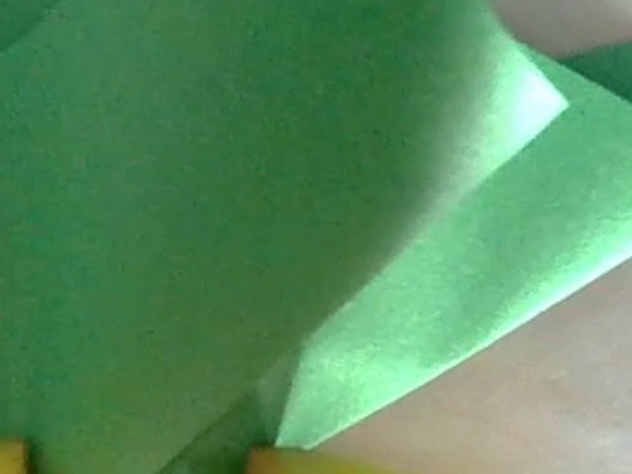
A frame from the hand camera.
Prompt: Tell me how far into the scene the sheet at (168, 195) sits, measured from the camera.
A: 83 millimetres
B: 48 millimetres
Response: A

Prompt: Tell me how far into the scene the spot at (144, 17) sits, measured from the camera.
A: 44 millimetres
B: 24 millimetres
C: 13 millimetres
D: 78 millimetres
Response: D

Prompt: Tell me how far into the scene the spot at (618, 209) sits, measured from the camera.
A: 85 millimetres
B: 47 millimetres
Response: A

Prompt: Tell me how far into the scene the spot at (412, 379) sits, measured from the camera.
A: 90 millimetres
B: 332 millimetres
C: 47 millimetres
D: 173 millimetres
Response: A

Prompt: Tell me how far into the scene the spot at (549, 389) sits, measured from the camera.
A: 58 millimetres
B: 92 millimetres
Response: B

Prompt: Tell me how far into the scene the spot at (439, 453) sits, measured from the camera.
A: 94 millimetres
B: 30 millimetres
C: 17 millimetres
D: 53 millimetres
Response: A

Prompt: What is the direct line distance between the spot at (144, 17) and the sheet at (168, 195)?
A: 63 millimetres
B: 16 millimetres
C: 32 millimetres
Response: B

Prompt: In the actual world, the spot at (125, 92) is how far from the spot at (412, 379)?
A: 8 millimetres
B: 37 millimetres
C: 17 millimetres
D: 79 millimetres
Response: B

